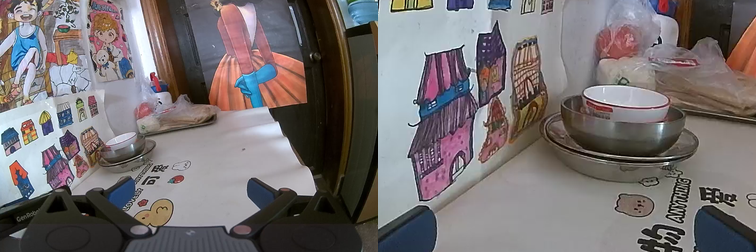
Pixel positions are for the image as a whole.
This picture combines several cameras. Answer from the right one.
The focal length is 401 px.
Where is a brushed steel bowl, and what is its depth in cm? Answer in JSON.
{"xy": [623, 131], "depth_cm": 36.1}
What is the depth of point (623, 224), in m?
0.305
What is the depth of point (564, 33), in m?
0.527
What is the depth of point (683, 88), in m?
0.612
